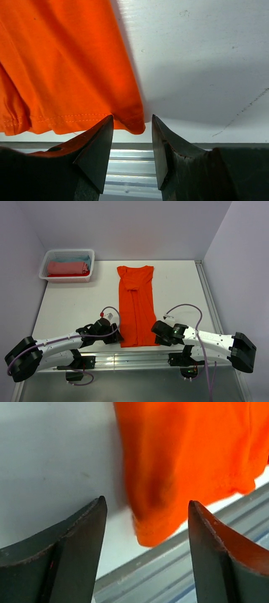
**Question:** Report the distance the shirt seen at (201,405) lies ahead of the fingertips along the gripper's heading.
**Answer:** 5.2 cm.

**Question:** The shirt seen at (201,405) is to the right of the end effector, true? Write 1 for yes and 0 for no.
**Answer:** 1

